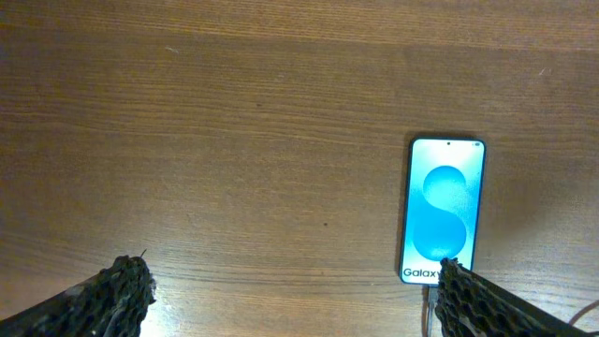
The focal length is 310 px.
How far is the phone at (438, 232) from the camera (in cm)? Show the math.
Actual span ≈ 15.9 cm
Edge pixels: (433, 285), (449, 138)
Apparent span = √((449 − 433)² + (285 − 138)²) = 148 px
Distance = focal length × actual span ÷ apparent span = 310 × 15.9 ÷ 148 = 33.3 cm
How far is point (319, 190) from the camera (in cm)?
32.9
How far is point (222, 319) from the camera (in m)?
0.351
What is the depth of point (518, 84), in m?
0.310
